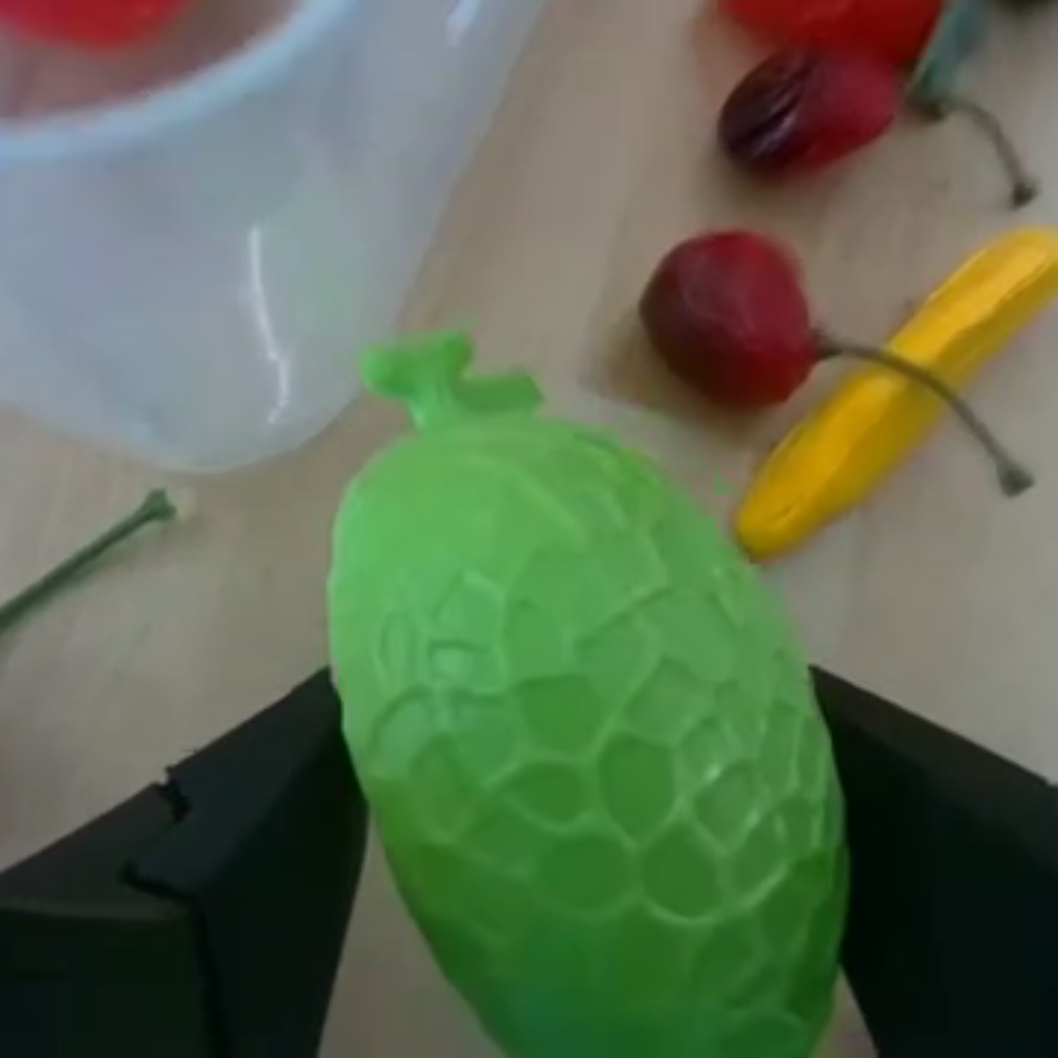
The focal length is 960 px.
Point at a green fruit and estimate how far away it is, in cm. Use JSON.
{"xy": [583, 739], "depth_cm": 7.0}
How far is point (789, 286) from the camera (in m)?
0.124
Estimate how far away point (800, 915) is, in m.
0.073
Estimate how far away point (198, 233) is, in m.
0.134
